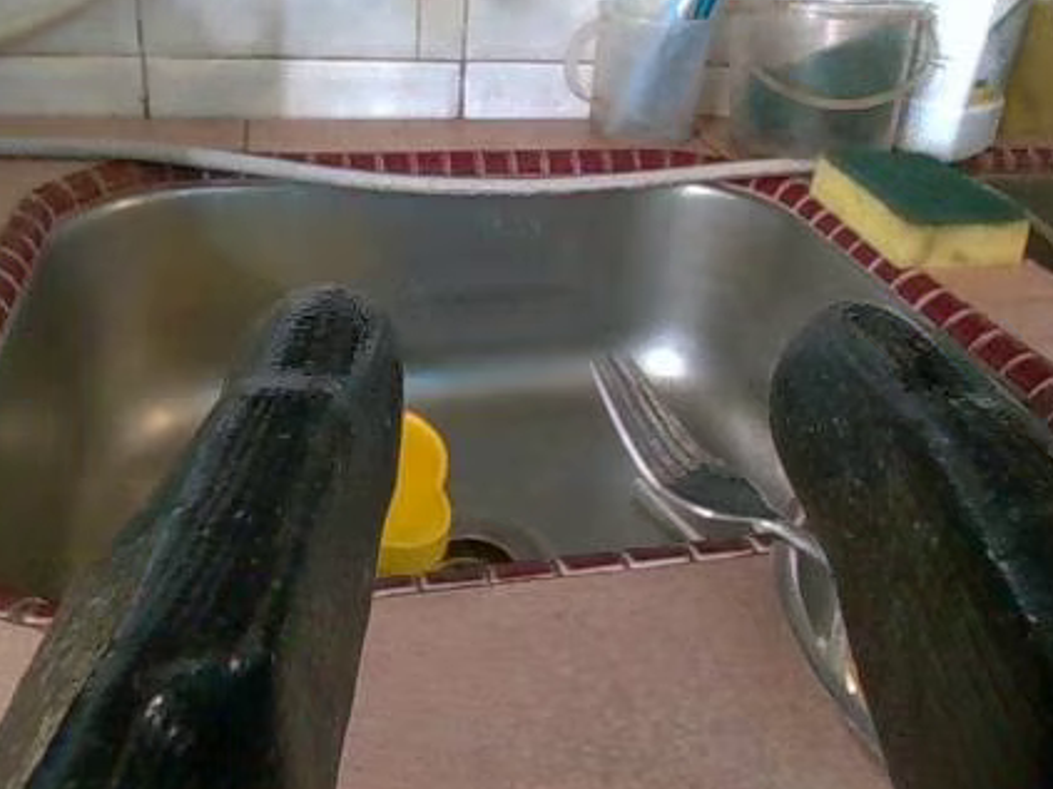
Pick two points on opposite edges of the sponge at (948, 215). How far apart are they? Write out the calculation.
Real span ≈ 11.1 cm
Endpoints: (810, 192), (1029, 229)
Span in the image = √((1029 − 810)² + (229 − 192)²) = 222 px
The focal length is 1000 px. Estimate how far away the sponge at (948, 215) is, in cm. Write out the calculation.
Distance from the camera = focal length × real span / span in the image = 1000 × 11.1 / 222 = 50.0 cm
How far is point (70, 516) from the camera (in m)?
0.456
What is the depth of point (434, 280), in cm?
59.4
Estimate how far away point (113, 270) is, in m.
0.506
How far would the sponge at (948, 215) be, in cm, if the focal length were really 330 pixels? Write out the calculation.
Distance from the camera = focal length × real span / span in the image = 330 × 11.1 / 222 = 16.5 cm
